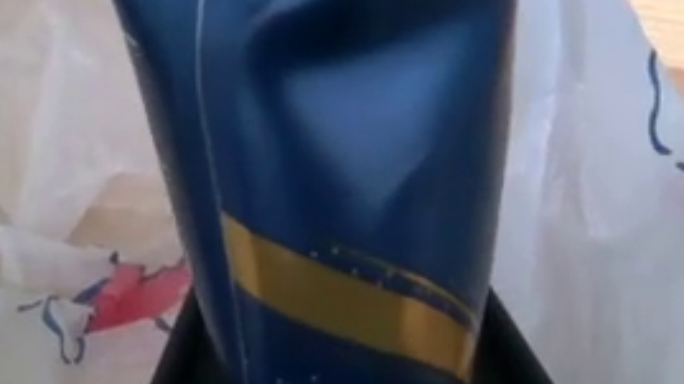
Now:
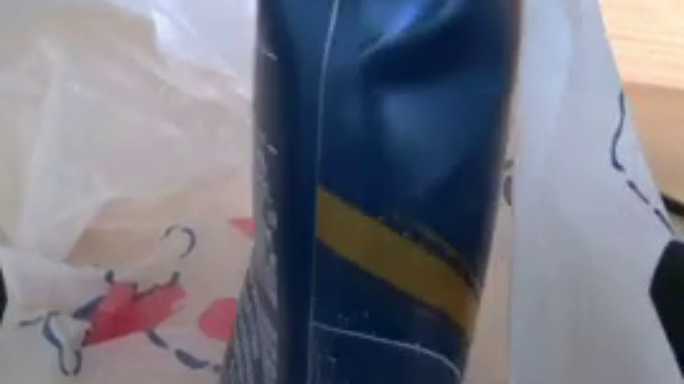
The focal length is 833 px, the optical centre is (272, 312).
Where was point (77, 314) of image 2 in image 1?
[79, 298]
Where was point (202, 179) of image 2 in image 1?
hidden
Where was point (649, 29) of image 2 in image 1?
[680, 10]
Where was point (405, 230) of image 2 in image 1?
moved
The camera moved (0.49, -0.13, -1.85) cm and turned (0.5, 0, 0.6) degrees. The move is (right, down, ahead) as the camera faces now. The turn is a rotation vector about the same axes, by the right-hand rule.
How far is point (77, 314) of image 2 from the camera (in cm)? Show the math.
In image 1: (79, 298)
Lens distortion: small
Without the rotation = (79, 298) rotated by (-0.5, 0, -0.6) degrees = (79, 307)
Disparity in y = 307 - 314 = -7 px, too small to triangulate
Depth by eye: about 26.2 cm
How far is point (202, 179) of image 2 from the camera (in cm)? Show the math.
In image 1: hidden, so can't triangulate
Depth by eye: about 29.1 cm
